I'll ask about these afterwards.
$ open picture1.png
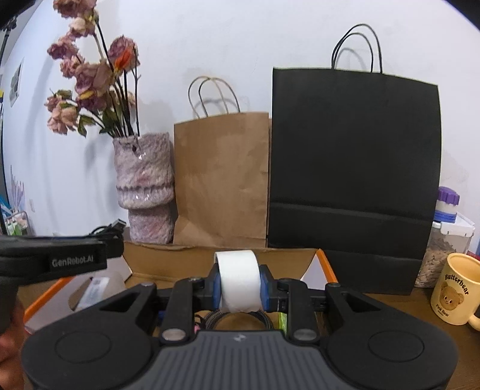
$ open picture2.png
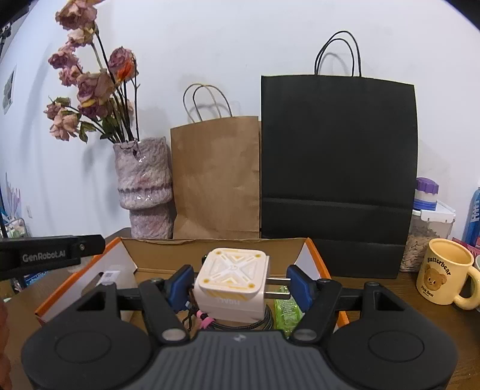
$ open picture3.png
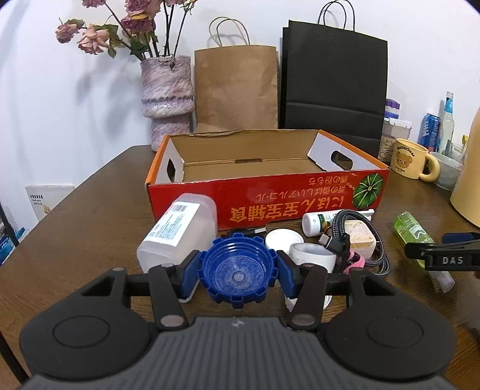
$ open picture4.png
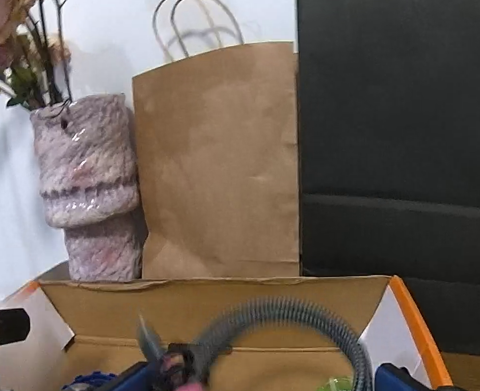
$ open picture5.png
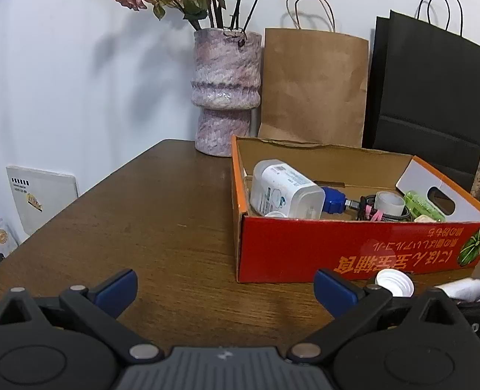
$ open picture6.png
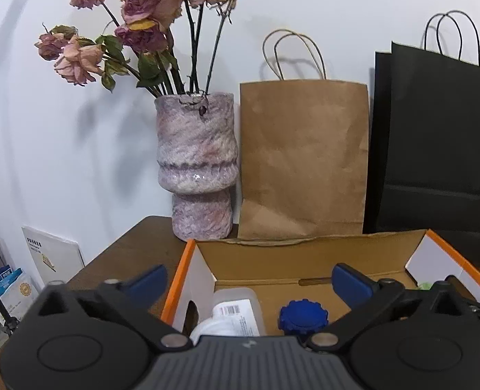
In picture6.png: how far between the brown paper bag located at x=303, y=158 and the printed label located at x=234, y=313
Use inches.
The 3D distance between the brown paper bag located at x=303, y=158 and the printed label located at x=234, y=313 comes to 10.2 inches.
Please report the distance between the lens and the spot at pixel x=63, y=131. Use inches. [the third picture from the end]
The spot at pixel x=63, y=131 is at a depth of 14.8 inches.
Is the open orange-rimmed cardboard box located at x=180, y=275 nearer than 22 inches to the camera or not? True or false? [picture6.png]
true
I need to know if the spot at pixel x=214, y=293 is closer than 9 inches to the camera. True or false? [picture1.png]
true
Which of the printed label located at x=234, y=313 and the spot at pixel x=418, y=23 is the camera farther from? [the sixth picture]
Between the spot at pixel x=418, y=23 and the printed label located at x=234, y=313, the one that lies farther from the camera is the spot at pixel x=418, y=23.
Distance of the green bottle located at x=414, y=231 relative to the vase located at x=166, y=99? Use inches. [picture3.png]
Measured in 3D, the distance from the vase located at x=166, y=99 to the green bottle located at x=414, y=231 is 20.7 inches.
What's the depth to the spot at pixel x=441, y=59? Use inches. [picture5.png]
The spot at pixel x=441, y=59 has a depth from the camera of 14.1 inches.
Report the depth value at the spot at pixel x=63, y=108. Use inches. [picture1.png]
The spot at pixel x=63, y=108 lies at roughly 12.2 inches from the camera.
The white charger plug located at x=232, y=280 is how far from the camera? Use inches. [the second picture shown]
Looking through the camera, the white charger plug located at x=232, y=280 is about 4.6 inches away.
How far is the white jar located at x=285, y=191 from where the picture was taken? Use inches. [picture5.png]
Looking through the camera, the white jar located at x=285, y=191 is about 10.8 inches away.
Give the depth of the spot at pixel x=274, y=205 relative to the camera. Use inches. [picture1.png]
The spot at pixel x=274, y=205 has a depth from the camera of 12.7 inches.
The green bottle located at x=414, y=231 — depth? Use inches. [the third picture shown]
The green bottle located at x=414, y=231 sits 8.5 inches from the camera.
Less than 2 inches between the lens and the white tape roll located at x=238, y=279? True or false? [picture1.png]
false
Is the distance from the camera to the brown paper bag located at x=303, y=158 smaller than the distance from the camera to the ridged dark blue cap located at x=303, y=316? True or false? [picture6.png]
false
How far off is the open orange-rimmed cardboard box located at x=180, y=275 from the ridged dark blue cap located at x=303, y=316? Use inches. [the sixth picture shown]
distance from the ridged dark blue cap located at x=303, y=316 to the open orange-rimmed cardboard box located at x=180, y=275 is roughly 5.2 inches
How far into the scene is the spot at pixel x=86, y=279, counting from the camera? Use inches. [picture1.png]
The spot at pixel x=86, y=279 appears at a camera distance of 9.8 inches.
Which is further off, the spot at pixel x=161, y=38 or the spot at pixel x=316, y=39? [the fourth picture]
When the spot at pixel x=161, y=38 and the spot at pixel x=316, y=39 are compared by camera distance, the farther is the spot at pixel x=161, y=38.
